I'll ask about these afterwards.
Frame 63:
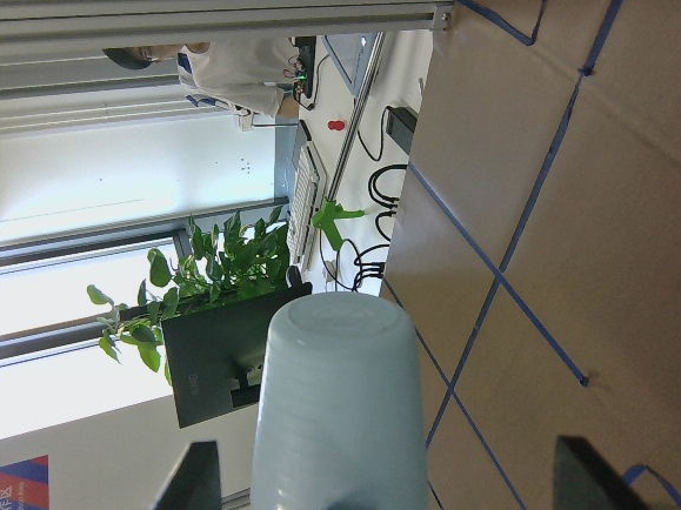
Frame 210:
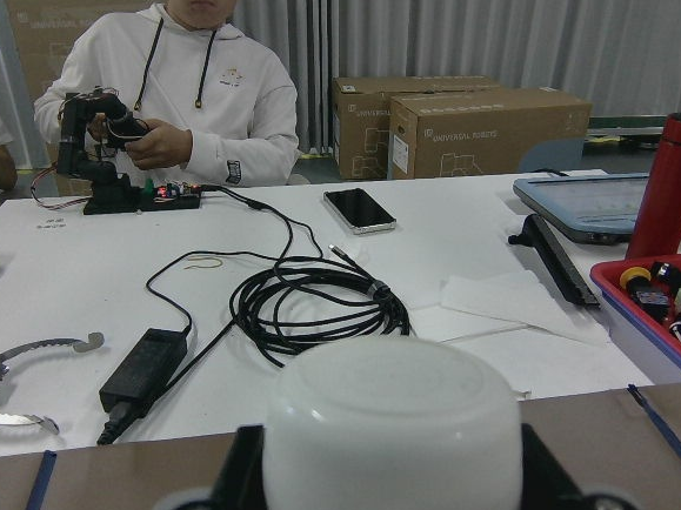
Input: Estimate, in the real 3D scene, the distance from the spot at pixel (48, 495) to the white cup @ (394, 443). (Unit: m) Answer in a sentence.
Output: The spot at pixel (48, 495) and the white cup @ (394, 443) sit about 0.377m from each other.
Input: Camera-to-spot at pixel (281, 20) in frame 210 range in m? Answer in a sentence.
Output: The camera is separated from the spot at pixel (281, 20) in frame 210 by 3.010m.
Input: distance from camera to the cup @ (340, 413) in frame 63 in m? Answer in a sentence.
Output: The cup @ (340, 413) in frame 63 appears at a camera distance of 0.210m.
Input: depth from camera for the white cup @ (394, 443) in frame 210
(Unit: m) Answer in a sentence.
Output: The camera sees the white cup @ (394, 443) in frame 210 at a depth of 0.104m.
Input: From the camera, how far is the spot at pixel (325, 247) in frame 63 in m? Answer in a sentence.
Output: The camera sees the spot at pixel (325, 247) in frame 63 at a depth of 1.445m.
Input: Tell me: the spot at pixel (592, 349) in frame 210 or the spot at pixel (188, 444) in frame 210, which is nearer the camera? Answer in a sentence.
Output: Between the spot at pixel (592, 349) in frame 210 and the spot at pixel (188, 444) in frame 210, the one that comes first in depth is the spot at pixel (188, 444) in frame 210.
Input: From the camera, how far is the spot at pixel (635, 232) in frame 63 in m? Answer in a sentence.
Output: Relative to the camera, the spot at pixel (635, 232) in frame 63 sits at a depth of 0.453m.
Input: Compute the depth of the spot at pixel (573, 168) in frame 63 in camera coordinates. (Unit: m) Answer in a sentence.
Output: From the lens, the spot at pixel (573, 168) in frame 63 is about 0.503m away.
